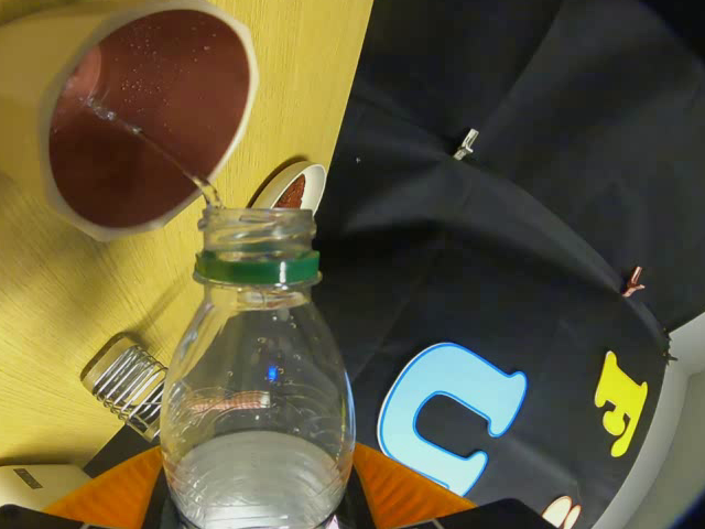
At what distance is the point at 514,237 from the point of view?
3.149 feet

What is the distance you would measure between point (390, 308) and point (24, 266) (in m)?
0.64

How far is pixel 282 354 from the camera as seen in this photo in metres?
0.09

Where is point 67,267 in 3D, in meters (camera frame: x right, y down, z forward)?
(-0.165, -0.001, 0.164)

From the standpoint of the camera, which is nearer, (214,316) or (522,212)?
(214,316)

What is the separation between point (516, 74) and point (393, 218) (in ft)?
1.91

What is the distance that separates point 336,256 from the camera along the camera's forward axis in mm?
748

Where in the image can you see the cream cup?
(131, 117)

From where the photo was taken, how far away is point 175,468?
0.265 ft

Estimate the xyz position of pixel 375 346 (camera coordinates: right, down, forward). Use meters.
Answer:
(0.046, 0.170, 0.648)

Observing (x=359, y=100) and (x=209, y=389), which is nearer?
(x=209, y=389)

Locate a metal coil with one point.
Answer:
(126,380)

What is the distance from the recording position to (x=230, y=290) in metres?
0.09

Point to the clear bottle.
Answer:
(257, 409)

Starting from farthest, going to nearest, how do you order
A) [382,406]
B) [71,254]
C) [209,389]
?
1. [382,406]
2. [71,254]
3. [209,389]

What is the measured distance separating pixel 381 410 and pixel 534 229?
2.431 ft

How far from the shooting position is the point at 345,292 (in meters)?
0.70

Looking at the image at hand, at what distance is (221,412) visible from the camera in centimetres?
8.1

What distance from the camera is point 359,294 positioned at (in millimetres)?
704

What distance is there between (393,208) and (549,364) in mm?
579
